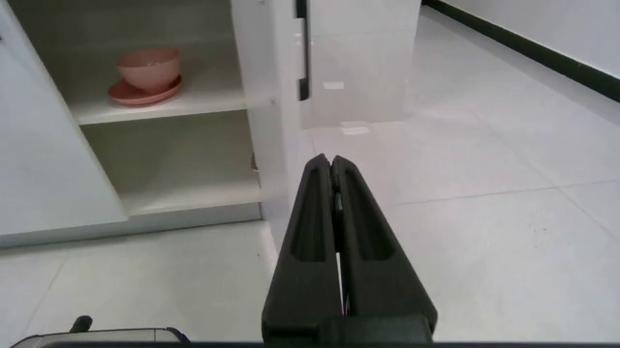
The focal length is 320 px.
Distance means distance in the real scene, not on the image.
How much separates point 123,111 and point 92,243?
0.47 m

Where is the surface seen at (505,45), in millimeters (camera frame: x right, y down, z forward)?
(1249, -813, 1956)

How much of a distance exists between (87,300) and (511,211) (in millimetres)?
1237

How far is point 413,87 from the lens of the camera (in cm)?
159.0

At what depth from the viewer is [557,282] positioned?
2.664 ft

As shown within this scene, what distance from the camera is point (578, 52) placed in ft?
5.12

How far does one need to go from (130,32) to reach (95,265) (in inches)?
29.05

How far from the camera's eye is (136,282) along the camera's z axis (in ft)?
2.72

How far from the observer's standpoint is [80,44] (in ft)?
3.31

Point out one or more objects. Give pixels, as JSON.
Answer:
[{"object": "door handle", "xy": [302, 58]}]

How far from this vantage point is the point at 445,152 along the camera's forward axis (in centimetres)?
121.6

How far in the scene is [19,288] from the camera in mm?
829

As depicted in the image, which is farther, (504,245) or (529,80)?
(529,80)

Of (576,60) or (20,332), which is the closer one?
(20,332)

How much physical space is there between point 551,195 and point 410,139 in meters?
0.51

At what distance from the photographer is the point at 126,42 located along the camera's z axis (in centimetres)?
103.8

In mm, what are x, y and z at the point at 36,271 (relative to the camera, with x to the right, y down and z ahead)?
(-743, 265, 863)

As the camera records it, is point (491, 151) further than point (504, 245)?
Yes
